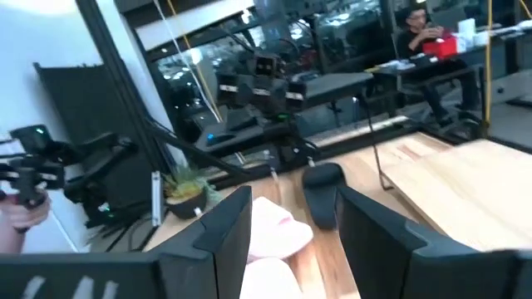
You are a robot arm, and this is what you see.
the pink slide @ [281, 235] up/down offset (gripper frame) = down by 23.6 cm
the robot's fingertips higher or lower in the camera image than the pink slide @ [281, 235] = higher
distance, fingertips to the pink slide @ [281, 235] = 36.3 cm
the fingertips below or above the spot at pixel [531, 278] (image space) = above
